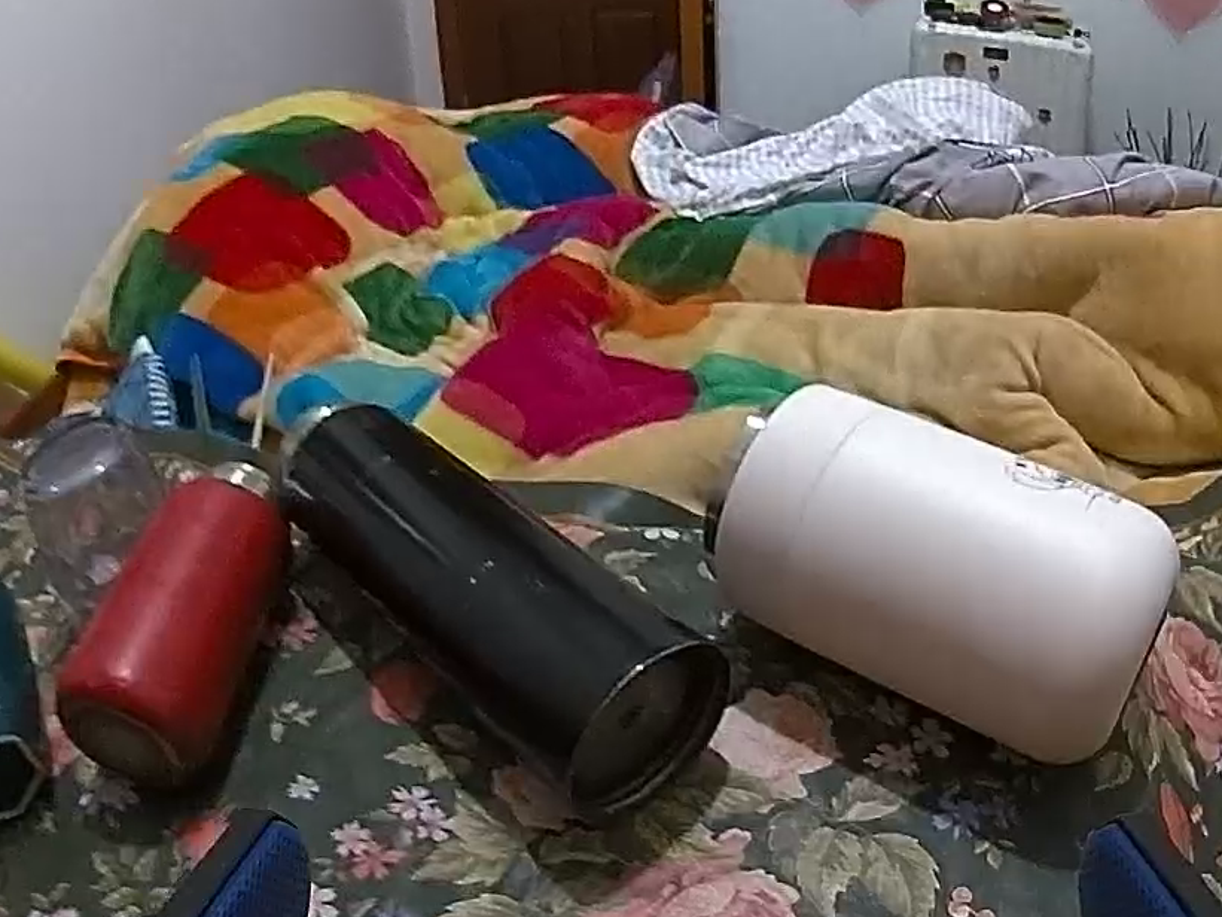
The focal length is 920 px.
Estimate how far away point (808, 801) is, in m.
0.274
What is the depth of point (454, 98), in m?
2.614
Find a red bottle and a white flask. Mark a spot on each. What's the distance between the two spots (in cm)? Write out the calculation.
Red bottle: pixel (148, 682), depth ≈ 25.6 cm
White flask: pixel (992, 587), depth ≈ 24.2 cm
Gap across the image ≈ 25.6 cm
Depth gap = 25.6 - 24.2 = 1.4 cm
Distance = √(gap across the image² + depth gap²) = √(25.6² + 1.4²) = 25.6 cm
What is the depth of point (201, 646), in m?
0.278
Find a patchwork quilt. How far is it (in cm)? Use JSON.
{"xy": [478, 271], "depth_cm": 81.2}
